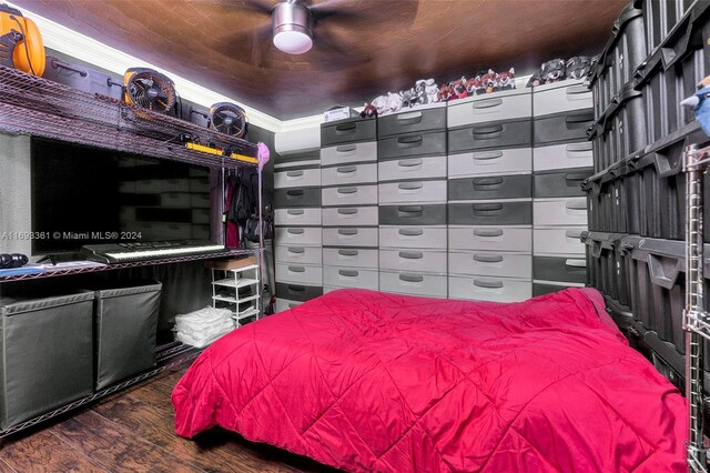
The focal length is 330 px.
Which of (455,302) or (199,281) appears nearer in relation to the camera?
(455,302)

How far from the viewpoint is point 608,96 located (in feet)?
5.20

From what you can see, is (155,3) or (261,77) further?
(261,77)

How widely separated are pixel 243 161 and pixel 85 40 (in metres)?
1.20

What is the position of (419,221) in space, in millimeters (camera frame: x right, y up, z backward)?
(525, 121, -2646)

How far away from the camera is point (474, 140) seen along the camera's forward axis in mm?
2438

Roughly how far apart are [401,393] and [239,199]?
8.09 feet

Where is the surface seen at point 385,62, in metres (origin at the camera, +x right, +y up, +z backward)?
(0.22, 1.27, -2.39)

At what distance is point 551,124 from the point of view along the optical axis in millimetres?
2209

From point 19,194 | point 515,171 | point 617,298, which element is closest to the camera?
point 617,298

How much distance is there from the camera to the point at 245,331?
143cm

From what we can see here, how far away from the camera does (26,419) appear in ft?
4.78

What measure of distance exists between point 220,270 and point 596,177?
9.28ft

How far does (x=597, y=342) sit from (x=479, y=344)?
369mm

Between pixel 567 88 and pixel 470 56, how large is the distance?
0.68m

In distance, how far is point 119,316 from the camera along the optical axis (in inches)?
71.6

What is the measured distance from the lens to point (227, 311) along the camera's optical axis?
2707 millimetres

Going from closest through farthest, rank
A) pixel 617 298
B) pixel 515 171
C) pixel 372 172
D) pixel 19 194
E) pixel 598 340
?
pixel 598 340, pixel 617 298, pixel 19 194, pixel 515 171, pixel 372 172

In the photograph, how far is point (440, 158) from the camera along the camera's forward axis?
8.38 ft

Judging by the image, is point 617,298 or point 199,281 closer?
point 617,298

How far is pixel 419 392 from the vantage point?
1000 millimetres

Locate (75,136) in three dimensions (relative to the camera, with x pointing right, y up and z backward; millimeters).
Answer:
(-1780, 641, -2088)

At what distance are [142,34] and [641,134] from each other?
8.66ft
